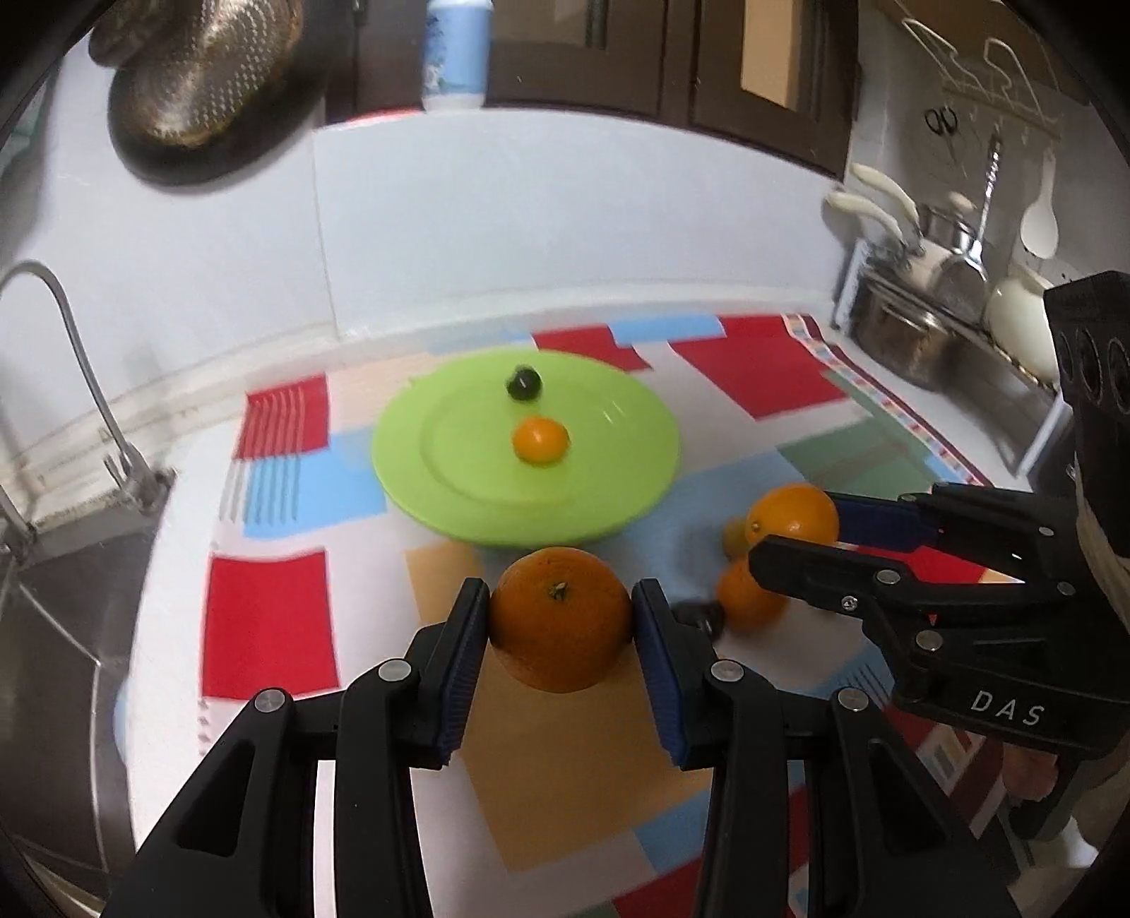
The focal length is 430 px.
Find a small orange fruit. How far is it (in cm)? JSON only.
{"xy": [540, 440], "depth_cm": 27.8}
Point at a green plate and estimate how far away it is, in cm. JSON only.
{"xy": [424, 452], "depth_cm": 29.3}
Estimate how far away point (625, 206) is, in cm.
37.8
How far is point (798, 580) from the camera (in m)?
0.115
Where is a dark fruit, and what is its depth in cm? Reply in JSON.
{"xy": [522, 383], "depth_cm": 33.6}
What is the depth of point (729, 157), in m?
0.365
